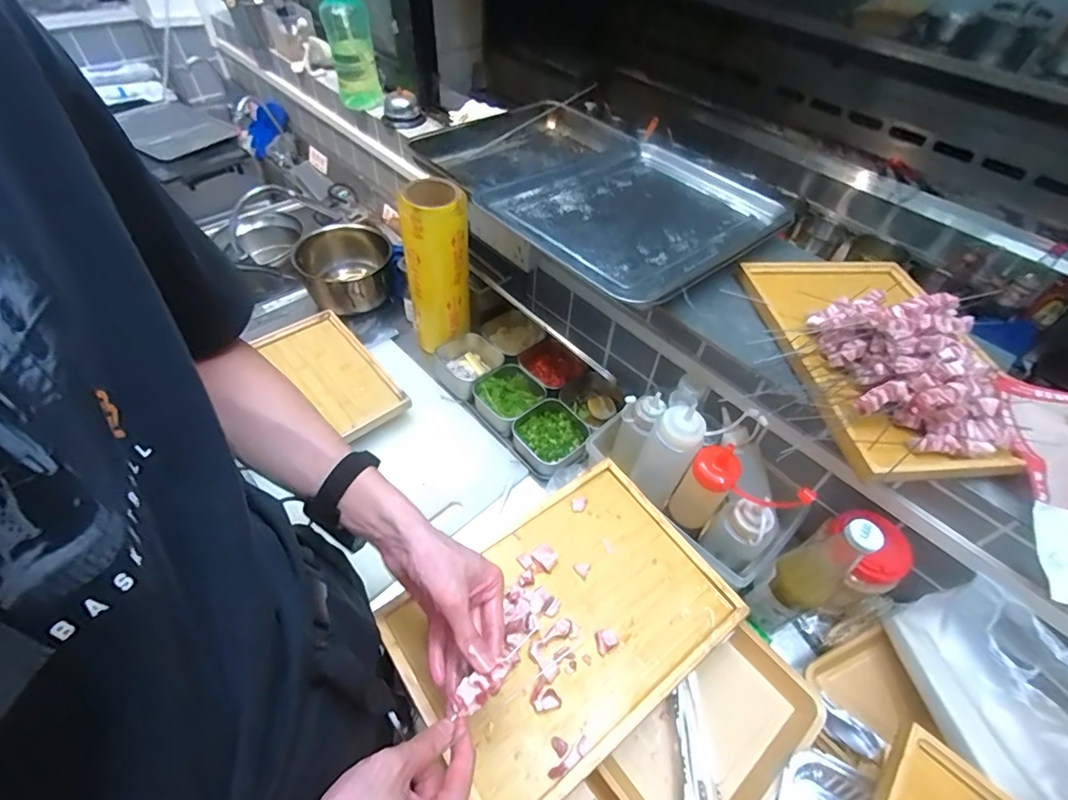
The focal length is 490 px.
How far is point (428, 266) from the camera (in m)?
0.819
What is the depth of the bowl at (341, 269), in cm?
100.1
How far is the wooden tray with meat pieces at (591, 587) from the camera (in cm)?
57.2
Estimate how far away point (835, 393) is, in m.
0.559
